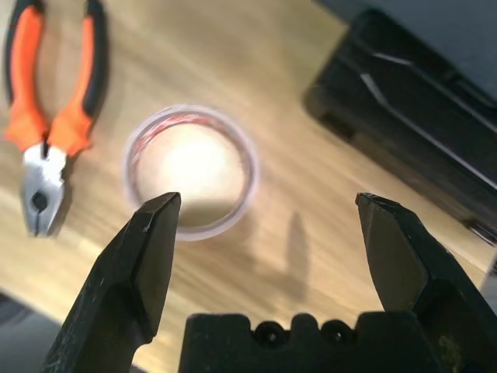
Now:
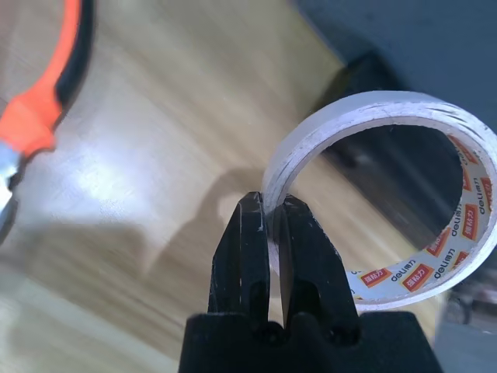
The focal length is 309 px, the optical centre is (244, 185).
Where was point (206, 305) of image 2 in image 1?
[211, 259]
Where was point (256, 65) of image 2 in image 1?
[251, 49]
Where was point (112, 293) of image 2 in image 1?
hidden
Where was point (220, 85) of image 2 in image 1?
[216, 75]
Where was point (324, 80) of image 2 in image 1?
[327, 48]
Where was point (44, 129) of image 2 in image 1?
[80, 137]
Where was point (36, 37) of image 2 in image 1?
[73, 67]
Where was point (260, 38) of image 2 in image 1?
[254, 22]
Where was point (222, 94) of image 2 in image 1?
[218, 83]
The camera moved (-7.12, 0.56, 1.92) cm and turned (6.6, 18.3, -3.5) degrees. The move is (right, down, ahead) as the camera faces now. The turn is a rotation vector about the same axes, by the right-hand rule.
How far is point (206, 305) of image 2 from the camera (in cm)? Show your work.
Match in image 1: (211, 259)
Lens distortion: small
Without the rotation = (211, 259) rotated by (-6.6, -18.3, 3.5) degrees = (94, 302)
Disparity in x = 94 - 206 = -112 px
Pixels from centre = 94 - 244 = -150 px
Depth = (focal length · move right - pixels from centre · move ahead) / disparity = (309 · (-7.12) - (-150) · 1.92) / (-112) = (-2200.08 - (-288)) / (-112) = -1912.08 / (-112) = 17.1 cm
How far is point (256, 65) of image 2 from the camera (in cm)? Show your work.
Match in image 1: (251, 49)
Lens distortion: small
Without the rotation = (251, 49) rotated by (-6.6, -18.3, 3.5) degrees = (159, 83)
Disparity in x = 159 - 256 = -97 px
Pixels from centre = 159 - 244 = -85 px
Depth = (focal length · move right - pixels from centre · move ahead) / disparity = (309 · (-7.12) - (-85) · 1.92) / (-97) = (-2200.08 - (-163.2)) / (-97) = -2036.88 / (-97) = 21.0 cm
